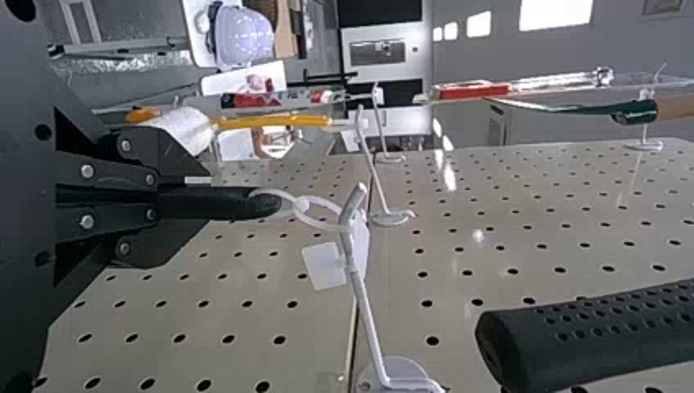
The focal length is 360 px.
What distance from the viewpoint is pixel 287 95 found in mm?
443

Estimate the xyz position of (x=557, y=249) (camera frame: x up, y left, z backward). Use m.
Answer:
(-0.039, -0.144, -0.248)

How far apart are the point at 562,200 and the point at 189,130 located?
330 mm

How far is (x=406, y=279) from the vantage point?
234 millimetres

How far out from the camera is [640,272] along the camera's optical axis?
0.22m

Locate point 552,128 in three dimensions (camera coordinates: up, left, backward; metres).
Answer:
(0.470, -1.416, -2.505)

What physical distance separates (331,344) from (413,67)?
5537 millimetres

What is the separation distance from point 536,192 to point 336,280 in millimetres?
274

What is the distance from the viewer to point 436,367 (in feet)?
0.55

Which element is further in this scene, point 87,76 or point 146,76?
point 146,76

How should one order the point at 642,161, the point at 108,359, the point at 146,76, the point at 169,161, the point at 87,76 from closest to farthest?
the point at 169,161 → the point at 108,359 → the point at 642,161 → the point at 87,76 → the point at 146,76

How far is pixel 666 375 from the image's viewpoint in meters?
0.15

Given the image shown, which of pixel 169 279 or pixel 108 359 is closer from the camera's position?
pixel 108 359

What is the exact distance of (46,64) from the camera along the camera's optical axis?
0.08m

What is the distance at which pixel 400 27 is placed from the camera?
512.3 cm

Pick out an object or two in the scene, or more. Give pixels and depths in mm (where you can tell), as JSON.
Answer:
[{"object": "wrench handle", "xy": [218, 203], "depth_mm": 127}, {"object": "blank tag", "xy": [324, 266], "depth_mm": 132}, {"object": "white hook", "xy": [365, 315], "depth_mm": 138}, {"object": "black perforated grip", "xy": [598, 336]}]

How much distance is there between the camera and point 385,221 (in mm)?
308

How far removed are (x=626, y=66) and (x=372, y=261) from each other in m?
2.33
